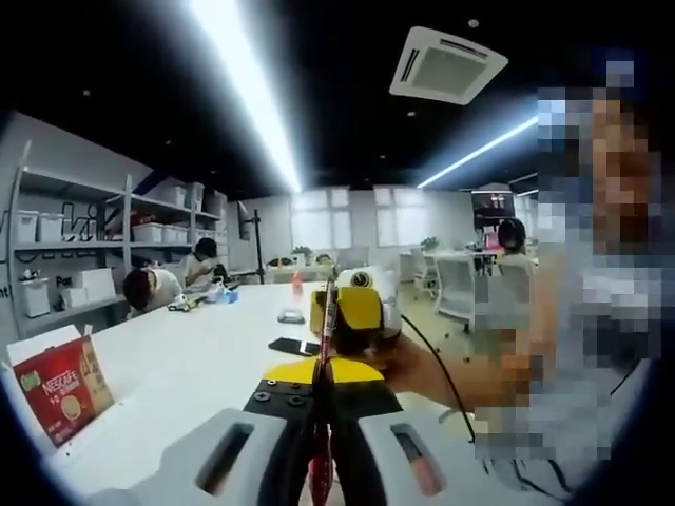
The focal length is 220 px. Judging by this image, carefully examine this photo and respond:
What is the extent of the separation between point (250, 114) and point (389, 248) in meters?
4.393

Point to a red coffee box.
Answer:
(61, 386)

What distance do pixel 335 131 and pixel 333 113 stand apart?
0.453 m

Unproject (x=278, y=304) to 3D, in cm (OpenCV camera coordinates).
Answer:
(-27.7, 27.5, 118.6)

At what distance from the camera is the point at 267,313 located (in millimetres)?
1018

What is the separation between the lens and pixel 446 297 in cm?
178.4

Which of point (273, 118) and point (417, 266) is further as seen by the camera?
point (417, 266)

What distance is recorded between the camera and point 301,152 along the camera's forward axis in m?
3.423

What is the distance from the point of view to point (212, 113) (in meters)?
1.921

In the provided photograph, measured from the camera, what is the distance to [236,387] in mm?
408

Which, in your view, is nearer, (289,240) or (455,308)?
(455,308)

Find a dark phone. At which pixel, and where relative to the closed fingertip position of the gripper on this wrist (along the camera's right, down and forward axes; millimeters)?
(293, 346), offset (-107, 232, 514)

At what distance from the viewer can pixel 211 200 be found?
13.626 ft

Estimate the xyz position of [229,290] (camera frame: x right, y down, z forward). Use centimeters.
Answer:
(-62.8, 22.7, 129.0)

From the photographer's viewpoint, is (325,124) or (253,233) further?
(253,233)

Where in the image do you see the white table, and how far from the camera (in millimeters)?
(200,359), 518 millimeters

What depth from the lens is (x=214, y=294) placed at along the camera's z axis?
4.018 ft

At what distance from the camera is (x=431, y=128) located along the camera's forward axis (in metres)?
2.544

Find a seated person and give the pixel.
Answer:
[150, 288]

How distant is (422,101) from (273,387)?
284.8cm

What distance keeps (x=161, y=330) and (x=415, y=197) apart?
5.829m
